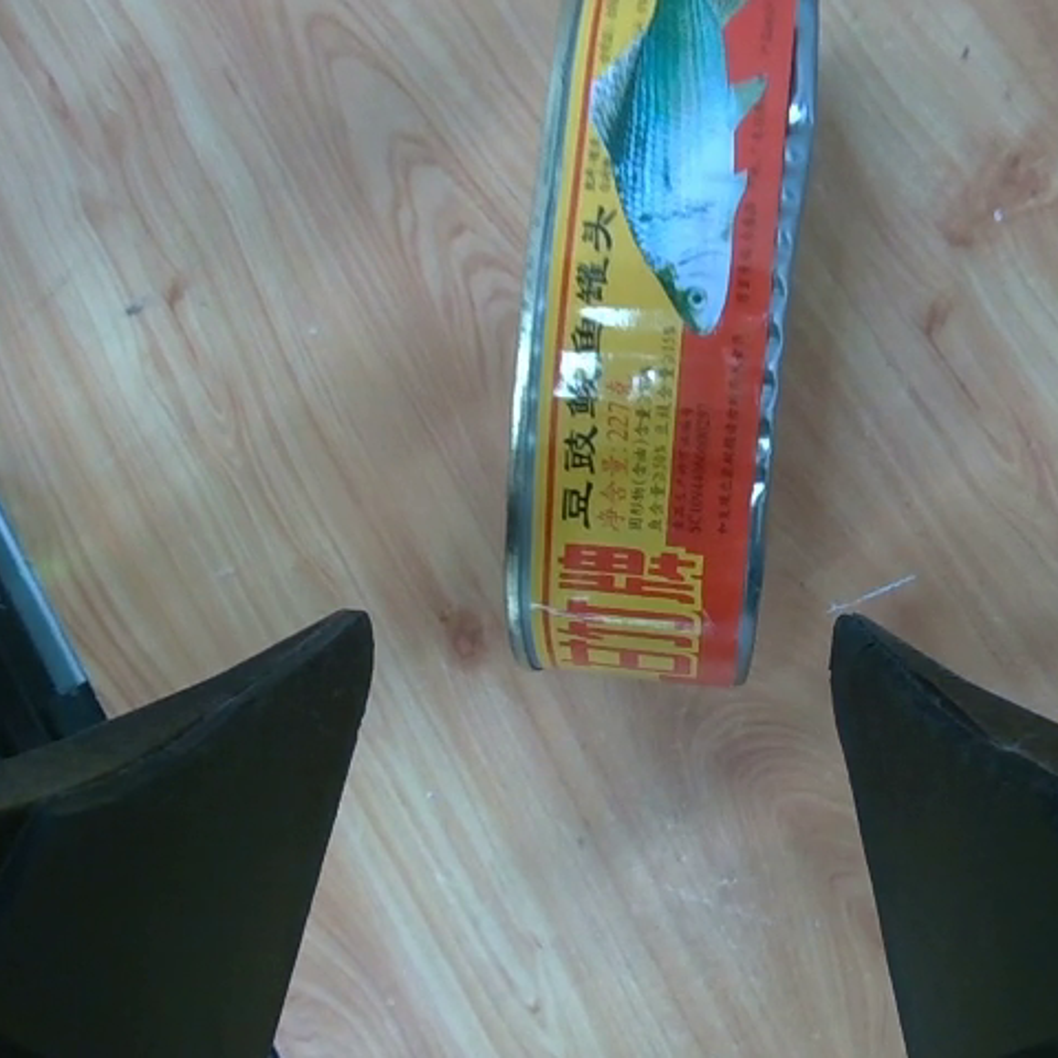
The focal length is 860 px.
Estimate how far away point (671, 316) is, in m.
0.14
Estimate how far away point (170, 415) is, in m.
0.25
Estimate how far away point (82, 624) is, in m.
0.26
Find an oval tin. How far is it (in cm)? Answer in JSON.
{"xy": [677, 126], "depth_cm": 14.6}
